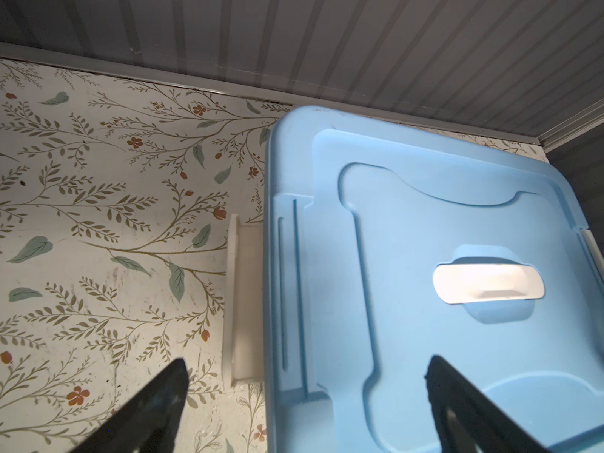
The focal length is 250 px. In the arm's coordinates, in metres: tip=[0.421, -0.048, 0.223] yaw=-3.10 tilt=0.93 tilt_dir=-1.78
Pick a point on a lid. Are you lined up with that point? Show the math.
Lid: at (414, 219)
Where the gripper would land, going straight down: (284, 368)
Gap right in the image ≈ 0.093 m
Gap up in the image ≈ 0.086 m
Image right, in the arm's axes = (cos(yaw), sin(yaw)) = (cos(-3.10), sin(-3.10)) = (-0.999, -0.042)
Image up, in the arm's axes = (-sin(yaw), cos(yaw)) = (0.042, -0.999)
Move = gap right * image right + gap up * image up = 0.093 * (-0.999, -0.042) + 0.086 * (0.042, -0.999) = (-0.089, -0.090) m
Goal = tip + move = (0.421, -0.048) + (-0.089, -0.090) = (0.332, -0.138) m
Distance to move = sqrt((-0.089)^2 + (-0.090)^2) = 0.127 m
Lined up (within 0.02 m)? 0.127 >= 0.02, so no
